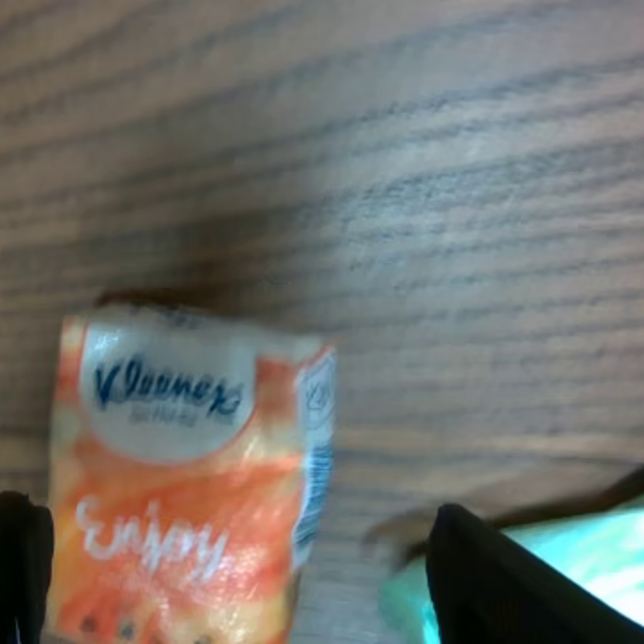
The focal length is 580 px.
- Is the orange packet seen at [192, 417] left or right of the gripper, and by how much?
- 0.008m left
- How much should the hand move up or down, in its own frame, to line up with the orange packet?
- 0.004m up
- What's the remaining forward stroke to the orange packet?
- 0.025m
